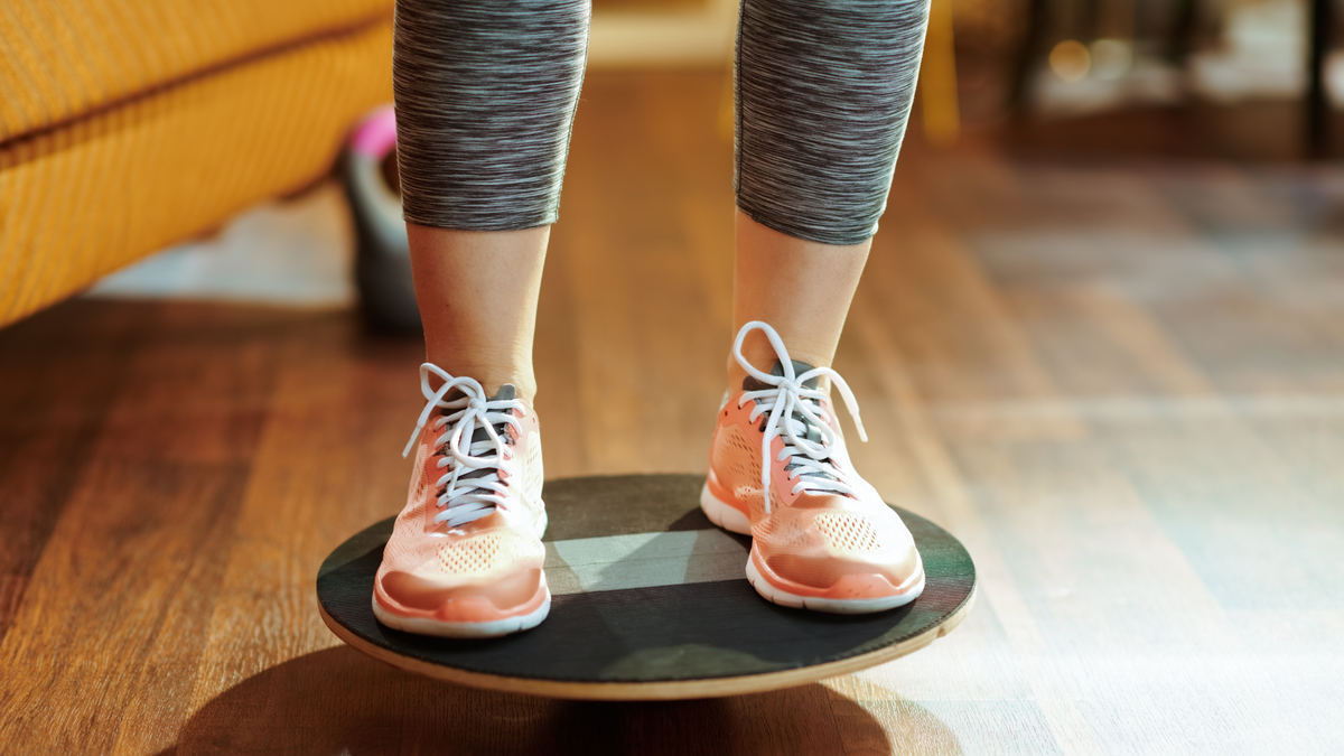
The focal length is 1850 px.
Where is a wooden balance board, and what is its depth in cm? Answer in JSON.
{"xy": [651, 604], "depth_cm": 105.8}
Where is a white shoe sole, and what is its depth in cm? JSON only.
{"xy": [784, 597], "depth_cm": 104.7}
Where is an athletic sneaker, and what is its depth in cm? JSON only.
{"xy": [805, 494], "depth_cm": 107.2}
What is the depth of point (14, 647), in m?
1.144
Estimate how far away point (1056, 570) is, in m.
1.258
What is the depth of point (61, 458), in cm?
140.8
